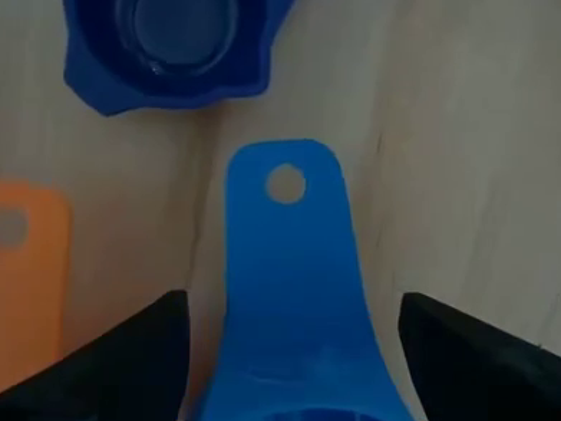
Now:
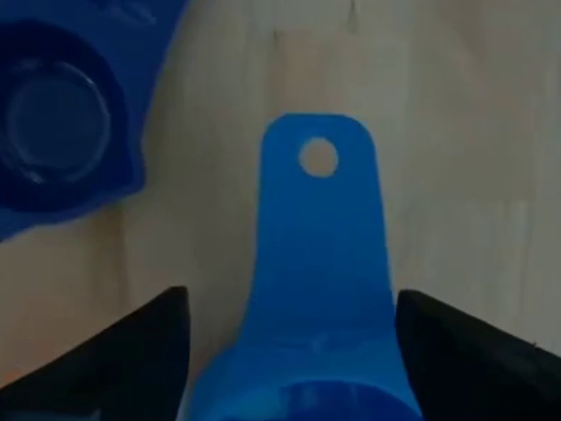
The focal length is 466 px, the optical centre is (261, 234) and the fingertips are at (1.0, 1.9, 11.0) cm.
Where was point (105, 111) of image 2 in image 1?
[234, 15]
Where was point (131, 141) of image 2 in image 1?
[262, 46]
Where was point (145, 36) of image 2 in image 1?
out of view
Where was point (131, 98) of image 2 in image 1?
out of view
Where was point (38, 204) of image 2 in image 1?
[155, 86]
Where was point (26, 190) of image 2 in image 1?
[143, 72]
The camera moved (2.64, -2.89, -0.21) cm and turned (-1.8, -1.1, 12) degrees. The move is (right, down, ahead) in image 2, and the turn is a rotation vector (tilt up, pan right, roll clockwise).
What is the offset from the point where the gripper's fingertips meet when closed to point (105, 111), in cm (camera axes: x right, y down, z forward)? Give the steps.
Same point in image 1: (234, 15)
Lens distortion: small
With the camera's turn undone = (234, 15) rotated by (1.8, 1.1, -12) degrees = (196, 7)
Parallax in y = 7 − 111 = -104 px
Pixels from centre = 7 − 234 = -227 px
Depth = (focal length × move down − pixels from centre × move ahead) ÷ parallax = (466 × (-2.89) − (-227) × (-0.21)) ÷ (-104) = (-1346.74 − 47.67) ÷ (-104) = -1394.41 ÷ (-104) = 13.4 cm
Right of the camera = (x − centre x) × depth ÷ focal length = (105 − 261) × 13.4 ÷ 466 = -4.5 cm
Down from the camera = (y − centre y) × depth ÷ focal length = (111 − 234) × 13.4 ÷ 466 = -3.5 cm
From the fingertips = (right, down, depth) − fingertips = (-4.5, -3.5, 13.4) − (1.0, 1.9, 11.0) = (-5.5, -5.4, 2.4) cm
Between the fingers? no
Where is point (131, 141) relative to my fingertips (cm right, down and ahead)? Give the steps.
Same point in image 1: (262, 46)
Lens distortion: small
With the camera's turn undone = (262, 46) rotated by (1.8, 1.1, -12) degrees = (230, 32)
Parallax in y = 32 − 141 = -109 px
Pixels from centre = 32 − 234 = -202 px
Depth = (focal length × move down − pixels from centre × move ahead) ÷ parallax = (466 × (-2.89) − (-202) × (-0.21)) ÷ (-109) = (-1346.74 − 42.42) ÷ (-109) = -1389.16 ÷ (-109) = 12.7 cm
Right of the camera = (x − centre x) × depth ÷ focal length = (131 − 261) × 12.7 ÷ 466 = -3.5 cm
Down from the camera = (y − centre y) × depth ÷ focal length = (141 − 234) × 12.7 ÷ 466 = -2.5 cm
From the fingertips = (right, down, depth) − fingertips = (-3.5, -2.5, 12.7) − (1.0, 1.9, 11.0) = (-4.5, -4.4, 1.7) cm
Between the fingers? no
